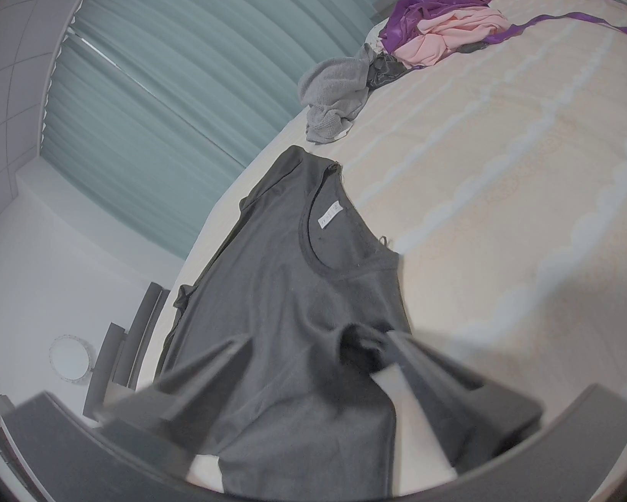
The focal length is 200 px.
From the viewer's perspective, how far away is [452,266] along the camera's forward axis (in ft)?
0.334

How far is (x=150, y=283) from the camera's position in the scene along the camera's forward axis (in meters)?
1.925

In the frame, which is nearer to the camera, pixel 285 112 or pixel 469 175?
pixel 469 175

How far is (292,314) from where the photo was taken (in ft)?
0.574

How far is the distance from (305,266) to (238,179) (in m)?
1.168

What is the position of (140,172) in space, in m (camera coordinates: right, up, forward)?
(-1.708, 0.738, 1.469)

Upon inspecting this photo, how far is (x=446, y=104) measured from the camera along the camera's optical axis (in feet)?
0.537

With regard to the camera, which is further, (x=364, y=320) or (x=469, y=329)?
(x=364, y=320)

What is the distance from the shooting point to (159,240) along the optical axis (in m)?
2.135

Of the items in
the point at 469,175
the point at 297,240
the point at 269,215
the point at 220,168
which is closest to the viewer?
the point at 469,175

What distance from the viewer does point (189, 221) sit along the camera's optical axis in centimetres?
196.2

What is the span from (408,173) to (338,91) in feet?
0.933

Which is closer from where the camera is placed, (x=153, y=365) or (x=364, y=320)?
(x=364, y=320)

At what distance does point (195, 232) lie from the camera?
2.075m

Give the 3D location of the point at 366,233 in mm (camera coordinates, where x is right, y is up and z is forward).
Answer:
(44, 14, 163)

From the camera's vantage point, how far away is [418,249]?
12.4 centimetres

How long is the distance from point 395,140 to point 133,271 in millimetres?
2765

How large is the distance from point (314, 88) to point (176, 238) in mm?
2466

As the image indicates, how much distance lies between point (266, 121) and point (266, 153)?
2.211ft

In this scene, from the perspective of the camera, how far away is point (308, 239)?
217mm

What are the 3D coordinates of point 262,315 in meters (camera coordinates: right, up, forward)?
(-0.055, -0.069, 0.206)

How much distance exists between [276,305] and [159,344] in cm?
66.1

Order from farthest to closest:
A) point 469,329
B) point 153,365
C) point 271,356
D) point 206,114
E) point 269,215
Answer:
point 206,114
point 153,365
point 269,215
point 271,356
point 469,329
